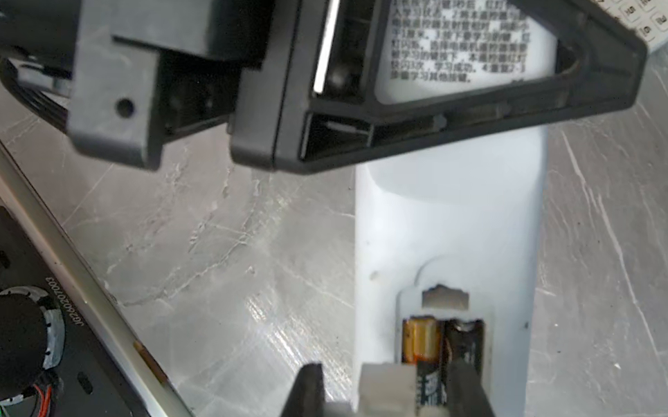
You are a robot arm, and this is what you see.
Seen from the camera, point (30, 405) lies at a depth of 36.6 centimeters.
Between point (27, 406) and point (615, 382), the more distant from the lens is point (27, 406).
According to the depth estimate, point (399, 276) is 12.1 centimeters from the camera.
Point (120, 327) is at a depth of 36.6 centimeters.
